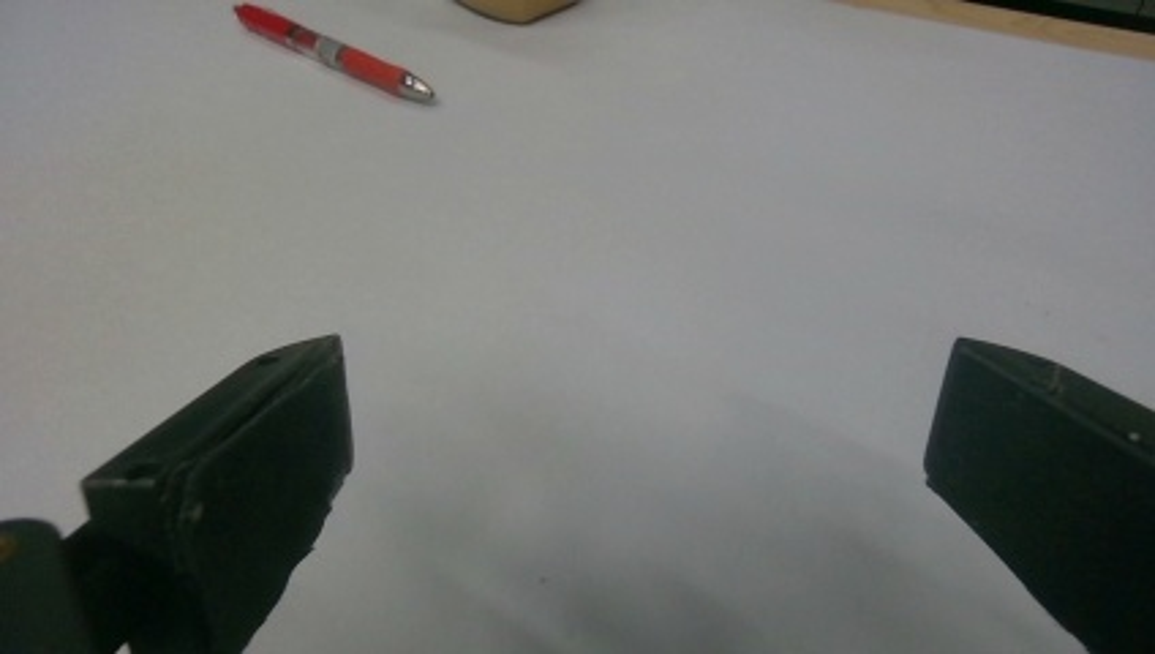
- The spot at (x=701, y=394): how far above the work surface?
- Approx. 0.0 inches
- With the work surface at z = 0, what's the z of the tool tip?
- Approx. 1.9 inches
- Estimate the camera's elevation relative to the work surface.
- Approx. 5.4 inches
